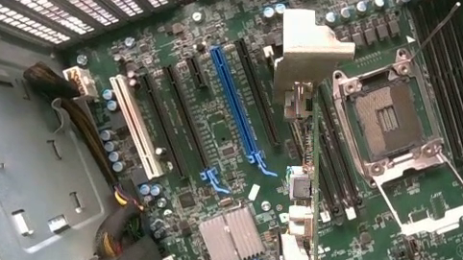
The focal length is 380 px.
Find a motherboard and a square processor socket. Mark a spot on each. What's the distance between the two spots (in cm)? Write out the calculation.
Motherboard: at (196, 128), depth ≈ 31.3 cm
Square processor socket: at (386, 113), depth ≈ 31.6 cm
Offset in the image plane ≈ 15.9 cm
Depth offset = 31.6 − 31.3 = 0.3 cm
Distance = √(offset in the image plane² + depth offset²) = √(15.9² + 0.3²) = 15.9 cm
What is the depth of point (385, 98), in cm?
31.4
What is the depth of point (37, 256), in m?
0.204
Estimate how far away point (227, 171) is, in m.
0.320
